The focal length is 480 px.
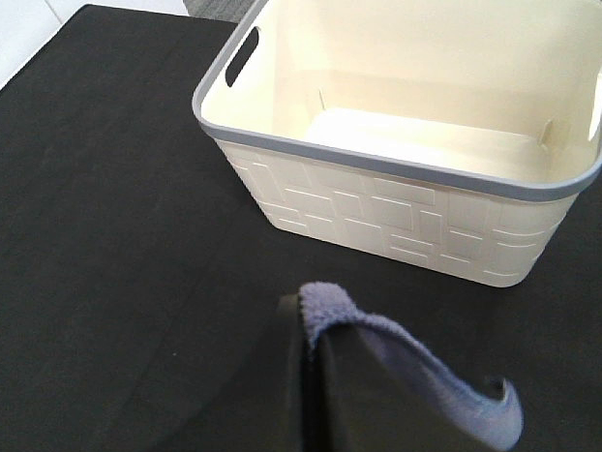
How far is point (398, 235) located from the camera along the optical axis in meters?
0.504

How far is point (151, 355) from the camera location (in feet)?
1.840

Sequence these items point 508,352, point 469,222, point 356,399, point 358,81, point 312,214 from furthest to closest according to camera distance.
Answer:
1. point 358,81
2. point 312,214
3. point 508,352
4. point 469,222
5. point 356,399

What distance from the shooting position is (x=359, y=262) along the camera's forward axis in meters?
0.564

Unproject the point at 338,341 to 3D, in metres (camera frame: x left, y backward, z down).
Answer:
(-0.007, -0.094, 0.022)

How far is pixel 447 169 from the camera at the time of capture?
1.247 ft

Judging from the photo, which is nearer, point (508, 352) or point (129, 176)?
point (508, 352)

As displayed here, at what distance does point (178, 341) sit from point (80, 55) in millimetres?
629

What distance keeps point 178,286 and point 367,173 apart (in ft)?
0.979

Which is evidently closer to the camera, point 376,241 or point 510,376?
point 510,376

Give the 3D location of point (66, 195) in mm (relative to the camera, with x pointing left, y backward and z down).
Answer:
(351, -719, -47)

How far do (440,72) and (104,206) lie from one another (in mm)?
495

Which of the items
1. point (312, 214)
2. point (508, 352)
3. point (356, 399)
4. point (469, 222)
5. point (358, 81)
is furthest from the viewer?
point (358, 81)

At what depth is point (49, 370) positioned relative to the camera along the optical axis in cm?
57.9

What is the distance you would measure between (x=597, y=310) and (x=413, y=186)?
23.7cm

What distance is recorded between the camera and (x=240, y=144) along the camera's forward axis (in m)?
0.478

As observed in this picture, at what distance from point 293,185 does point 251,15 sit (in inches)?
7.66

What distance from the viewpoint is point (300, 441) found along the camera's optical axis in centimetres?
6.3

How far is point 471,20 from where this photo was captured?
51.4 cm

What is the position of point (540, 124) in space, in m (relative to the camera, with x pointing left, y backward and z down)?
(-0.294, -0.586, -0.125)

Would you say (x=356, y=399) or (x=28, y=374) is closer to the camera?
(x=356, y=399)

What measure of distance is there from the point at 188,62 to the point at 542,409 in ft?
2.340

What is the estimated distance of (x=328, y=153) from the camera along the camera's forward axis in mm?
428
